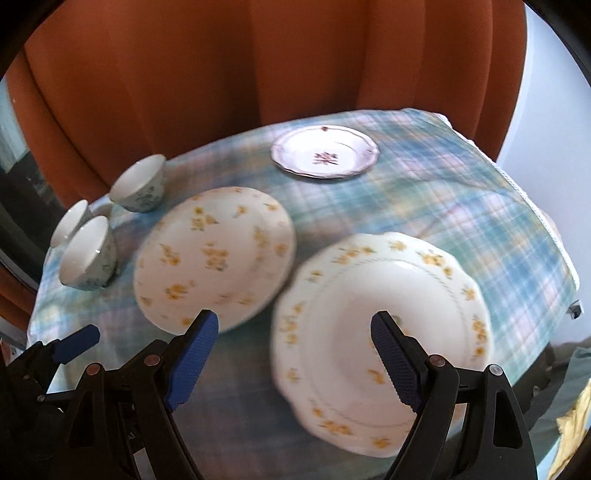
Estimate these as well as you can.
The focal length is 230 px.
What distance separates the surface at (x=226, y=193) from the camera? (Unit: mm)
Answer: 296 millimetres
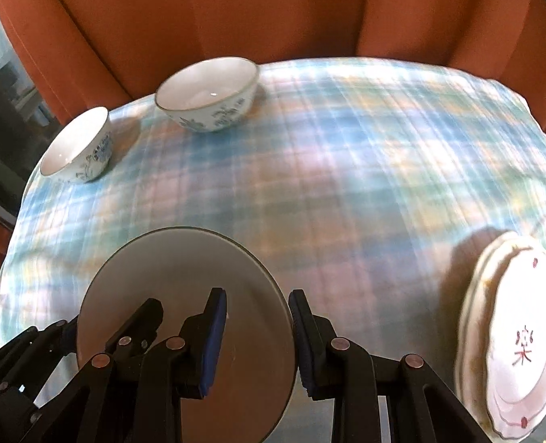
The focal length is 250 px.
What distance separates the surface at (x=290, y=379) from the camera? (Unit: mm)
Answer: 84 millimetres
